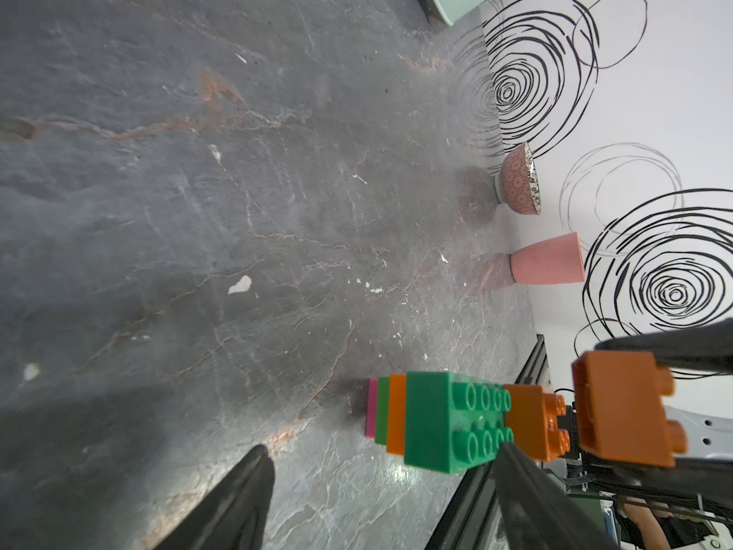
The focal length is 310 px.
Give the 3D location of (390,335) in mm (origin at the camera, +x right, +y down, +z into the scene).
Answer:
(17, 40, 216)

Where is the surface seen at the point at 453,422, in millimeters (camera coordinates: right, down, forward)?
(31, 50, 108)

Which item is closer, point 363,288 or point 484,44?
point 363,288

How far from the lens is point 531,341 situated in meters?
0.578

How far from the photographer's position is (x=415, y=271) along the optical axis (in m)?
0.258

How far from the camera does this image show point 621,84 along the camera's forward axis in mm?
553

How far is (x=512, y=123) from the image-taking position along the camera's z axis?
0.671 meters

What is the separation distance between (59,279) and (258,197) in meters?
0.076

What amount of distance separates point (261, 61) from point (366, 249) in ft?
0.371

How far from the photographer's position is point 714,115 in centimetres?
48.4

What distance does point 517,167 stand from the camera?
0.478 meters

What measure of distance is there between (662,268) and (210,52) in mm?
742

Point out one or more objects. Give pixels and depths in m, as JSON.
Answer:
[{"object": "held orange brick", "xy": [622, 409], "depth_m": 0.094}]

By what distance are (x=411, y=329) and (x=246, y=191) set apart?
0.153 metres

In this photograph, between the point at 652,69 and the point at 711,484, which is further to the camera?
the point at 652,69

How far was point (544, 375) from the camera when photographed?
2.018ft

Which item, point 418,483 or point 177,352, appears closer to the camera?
point 177,352

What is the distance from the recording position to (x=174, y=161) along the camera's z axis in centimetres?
12.2
